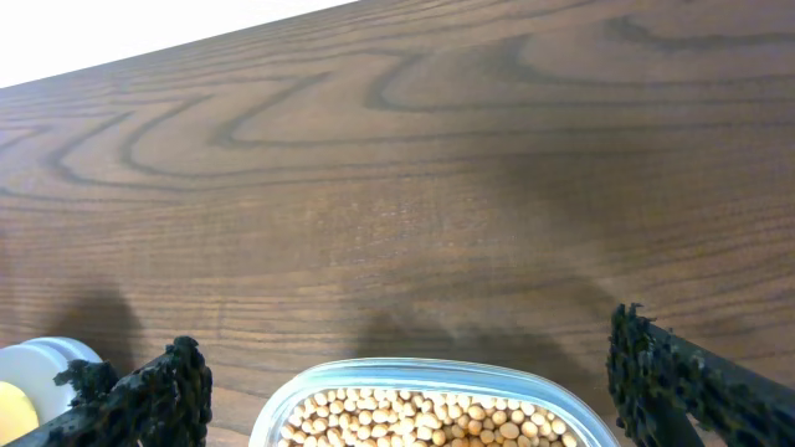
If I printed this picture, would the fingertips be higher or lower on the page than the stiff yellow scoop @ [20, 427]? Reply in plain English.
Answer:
In the picture, the fingertips appear higher than the stiff yellow scoop @ [20, 427].
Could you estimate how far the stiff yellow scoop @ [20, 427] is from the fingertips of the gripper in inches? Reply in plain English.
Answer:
The straight-line distance between the gripper tips and the stiff yellow scoop @ [20, 427] is 11.6 in.
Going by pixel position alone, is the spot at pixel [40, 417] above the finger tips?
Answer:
No.
